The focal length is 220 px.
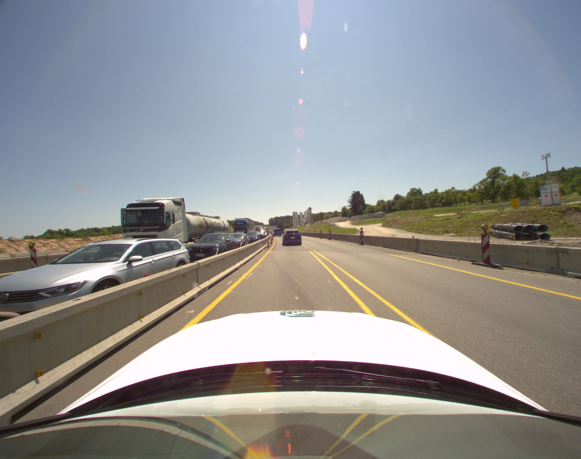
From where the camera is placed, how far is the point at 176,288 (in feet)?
14.8

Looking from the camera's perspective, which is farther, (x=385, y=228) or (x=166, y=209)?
(x=385, y=228)

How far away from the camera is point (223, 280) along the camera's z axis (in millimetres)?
6991

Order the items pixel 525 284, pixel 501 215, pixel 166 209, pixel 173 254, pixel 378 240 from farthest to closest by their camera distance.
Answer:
pixel 501 215 > pixel 378 240 > pixel 166 209 > pixel 173 254 > pixel 525 284

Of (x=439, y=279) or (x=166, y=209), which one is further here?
(x=166, y=209)

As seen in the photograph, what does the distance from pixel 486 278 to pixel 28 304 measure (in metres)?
9.91

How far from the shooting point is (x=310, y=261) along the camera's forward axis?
34.3ft

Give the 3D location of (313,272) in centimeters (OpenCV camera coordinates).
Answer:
(67, 155, 771)

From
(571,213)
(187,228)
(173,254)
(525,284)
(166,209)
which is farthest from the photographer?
(571,213)

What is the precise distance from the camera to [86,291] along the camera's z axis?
3.93 meters

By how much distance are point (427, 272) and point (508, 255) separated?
3.22 m

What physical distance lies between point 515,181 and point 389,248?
86305 mm

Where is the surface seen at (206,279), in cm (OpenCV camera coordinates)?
(-246, 140, 605)

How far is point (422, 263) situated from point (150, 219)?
15.1 m

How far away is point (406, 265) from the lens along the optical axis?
847cm

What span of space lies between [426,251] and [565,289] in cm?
668

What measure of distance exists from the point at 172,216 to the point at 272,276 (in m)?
8.92

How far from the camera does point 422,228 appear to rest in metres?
36.9

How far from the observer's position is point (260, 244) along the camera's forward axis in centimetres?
1651

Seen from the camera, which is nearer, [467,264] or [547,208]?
[467,264]

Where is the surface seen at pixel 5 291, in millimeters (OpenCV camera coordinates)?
(-4689, 1015, 3531)

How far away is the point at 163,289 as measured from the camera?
4.04 m

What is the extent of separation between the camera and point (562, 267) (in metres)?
6.12
